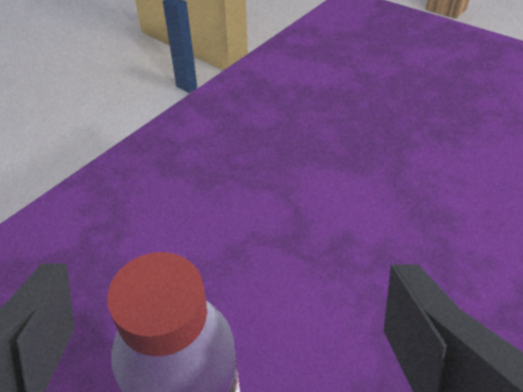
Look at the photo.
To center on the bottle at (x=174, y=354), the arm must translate left.
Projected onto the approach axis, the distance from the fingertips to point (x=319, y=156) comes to 23 cm.
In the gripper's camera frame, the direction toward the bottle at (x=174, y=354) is down.
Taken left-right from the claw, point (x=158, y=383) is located 2 cm left.
